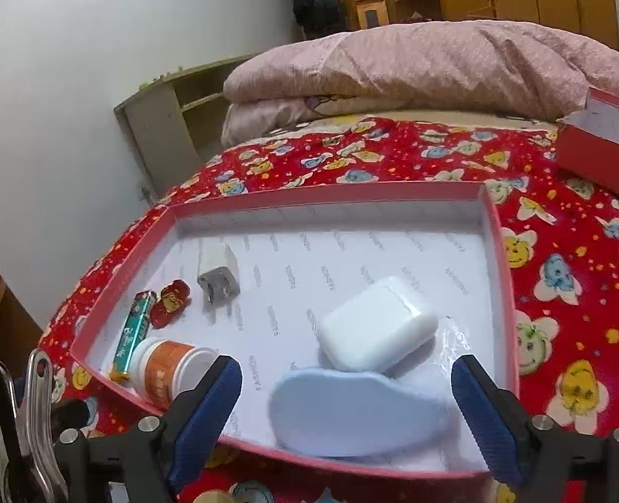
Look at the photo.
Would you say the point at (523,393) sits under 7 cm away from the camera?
no

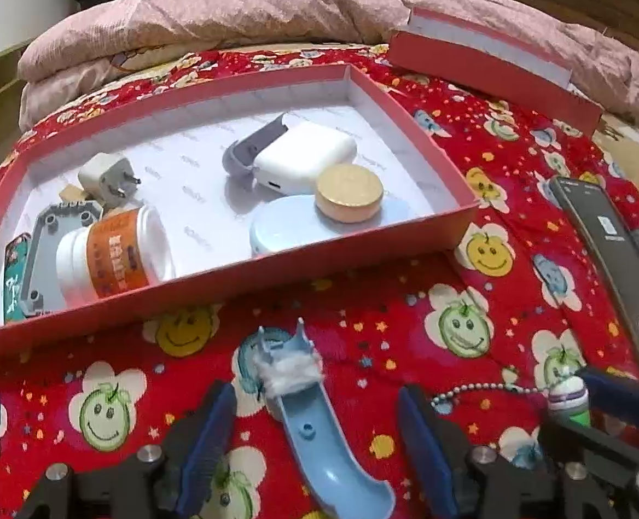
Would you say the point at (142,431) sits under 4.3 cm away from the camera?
no

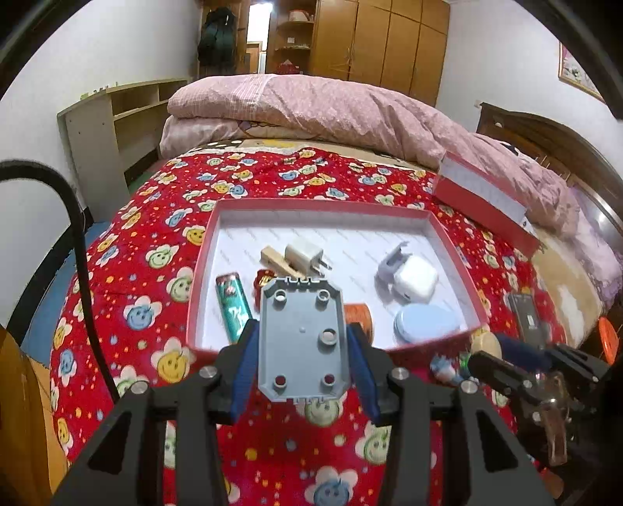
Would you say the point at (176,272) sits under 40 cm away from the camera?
yes

